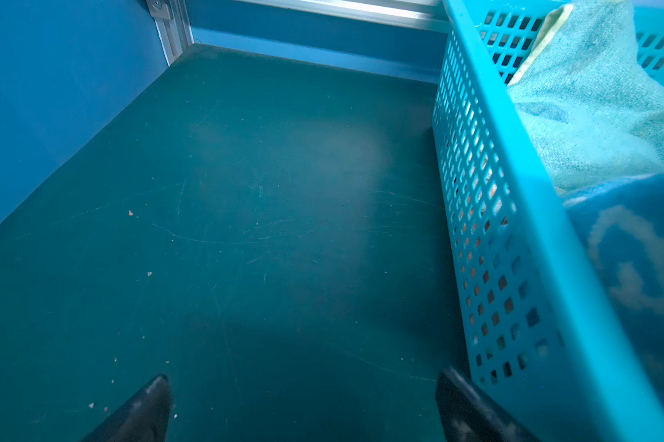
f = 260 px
Q1. Along the line the hand is pointing, how far ahead of the fingertips does the mint-green towel near (602, 117) lie, in mm?
A1. 169 mm.

Q2. Horizontal alignment with the mint-green towel near (602, 117) requires moving which way, left or right?
A2. Right.

Q3. In the hand cam, gripper up or down to aim squarely at the mint-green towel near (602, 117)?
A3. Up.

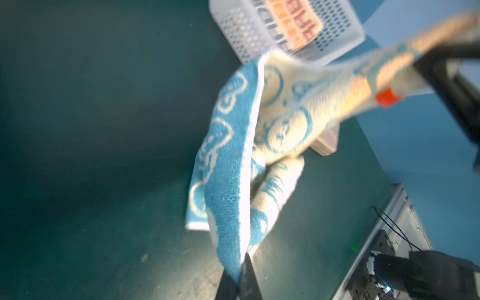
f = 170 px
Q4. Along the line the hand is pointing, how far ahead of the fingertips does the white basket near (234, 14) lie, in mm?
A4. 288 mm.

Q5. In the hand cam, gripper up or down to aim squarely at the white basket near (234, 14)?
A5. Up.

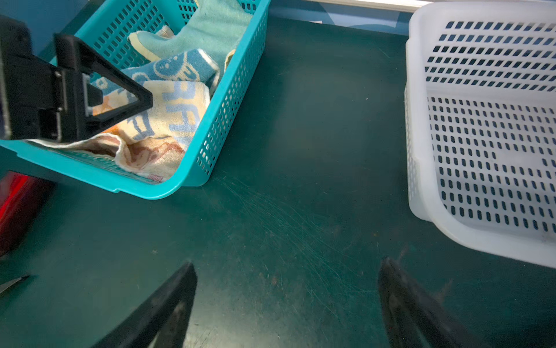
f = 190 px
Q6. Along the line the hand is pointing, how far ahead of the fingertips does the white basket near (481, 50) lie, in mm?
A6. 227 mm.

Q7. In the hand cam, gripper up or down to aim squarely at the white basket near (481, 50)?
A7. Up.

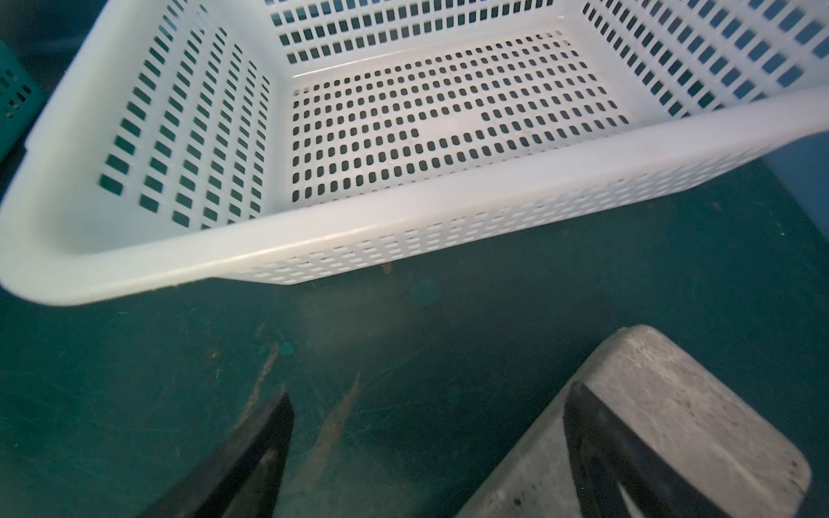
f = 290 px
Q8. Along the line the hand is pointing, how far ahead of the fingertips does the white basket near (226, 112) lie, in mm?
A8. 139 mm.

Q9. In the hand cam, gripper up or down to aim squarely at the grey block near (689, 418)?
A9. Down.

